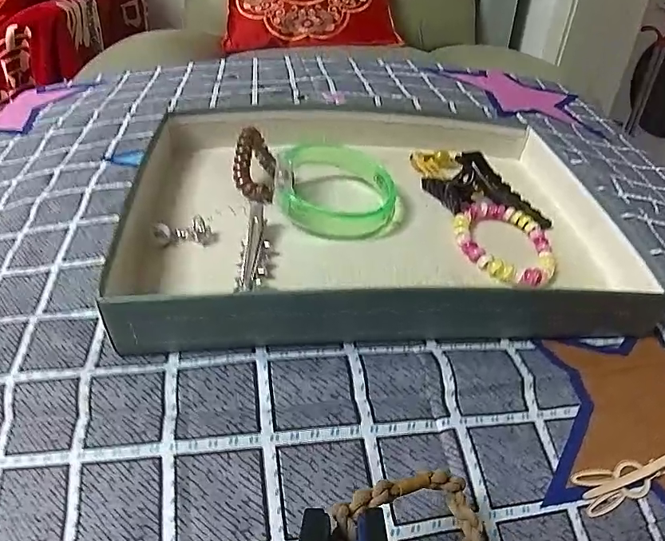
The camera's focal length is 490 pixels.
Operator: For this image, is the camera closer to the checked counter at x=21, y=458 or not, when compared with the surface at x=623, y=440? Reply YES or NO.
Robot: YES.
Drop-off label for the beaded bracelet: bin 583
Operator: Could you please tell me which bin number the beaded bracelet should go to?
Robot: Bin 583
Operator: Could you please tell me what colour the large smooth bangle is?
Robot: Translucent green
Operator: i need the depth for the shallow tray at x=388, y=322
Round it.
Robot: About 21 cm.
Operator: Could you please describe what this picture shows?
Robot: A shallow open box holding bracelets, a bangle and other small accessories sits on a checked cloth with star shapes, with a sofa and a red cushion behind it.
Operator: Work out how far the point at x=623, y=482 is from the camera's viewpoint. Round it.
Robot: About 17 cm.
